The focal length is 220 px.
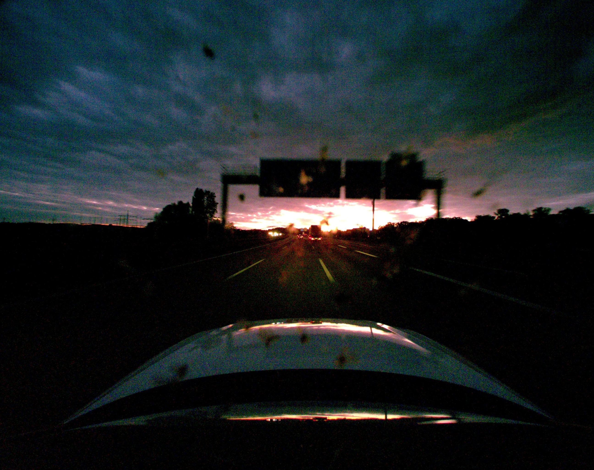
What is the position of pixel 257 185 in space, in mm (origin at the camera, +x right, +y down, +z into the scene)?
(-4874, -5284, 24662)

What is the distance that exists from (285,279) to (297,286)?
1.18 m

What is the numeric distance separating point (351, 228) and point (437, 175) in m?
53.4

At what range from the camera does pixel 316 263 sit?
12.0 metres

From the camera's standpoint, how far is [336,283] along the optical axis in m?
7.01

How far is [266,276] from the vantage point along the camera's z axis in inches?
326

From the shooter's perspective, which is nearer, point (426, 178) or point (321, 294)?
point (321, 294)

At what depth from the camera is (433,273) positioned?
27.7ft

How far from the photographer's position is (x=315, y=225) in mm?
54396

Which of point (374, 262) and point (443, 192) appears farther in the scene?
point (443, 192)

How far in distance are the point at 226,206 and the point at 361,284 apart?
72.9 ft

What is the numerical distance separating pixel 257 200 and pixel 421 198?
17708 mm

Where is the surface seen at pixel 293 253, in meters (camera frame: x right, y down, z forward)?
(-0.63, 1.68, 18.65)

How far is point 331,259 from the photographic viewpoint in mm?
13805

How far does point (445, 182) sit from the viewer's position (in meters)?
24.0

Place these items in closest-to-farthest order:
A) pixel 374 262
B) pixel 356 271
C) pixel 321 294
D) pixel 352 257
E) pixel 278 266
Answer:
1. pixel 321 294
2. pixel 356 271
3. pixel 278 266
4. pixel 374 262
5. pixel 352 257

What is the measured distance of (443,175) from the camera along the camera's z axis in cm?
2404

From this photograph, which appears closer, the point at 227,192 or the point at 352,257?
the point at 352,257

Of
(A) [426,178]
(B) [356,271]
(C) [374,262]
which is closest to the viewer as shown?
(B) [356,271]

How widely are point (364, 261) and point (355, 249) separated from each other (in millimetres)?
10424

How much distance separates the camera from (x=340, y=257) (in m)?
14.7

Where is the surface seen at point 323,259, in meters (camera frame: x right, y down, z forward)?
(1.43, 1.61, 14.02)

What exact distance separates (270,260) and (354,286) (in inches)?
321
